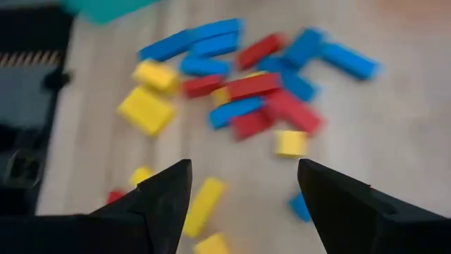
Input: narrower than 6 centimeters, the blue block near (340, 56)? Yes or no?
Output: yes
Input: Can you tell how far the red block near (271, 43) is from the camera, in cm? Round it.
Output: 34
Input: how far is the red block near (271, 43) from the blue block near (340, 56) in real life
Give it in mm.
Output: 98
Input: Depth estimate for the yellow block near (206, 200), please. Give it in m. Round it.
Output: 0.29
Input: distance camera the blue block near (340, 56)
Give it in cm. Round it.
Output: 32
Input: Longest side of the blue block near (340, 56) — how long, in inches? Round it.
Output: 3
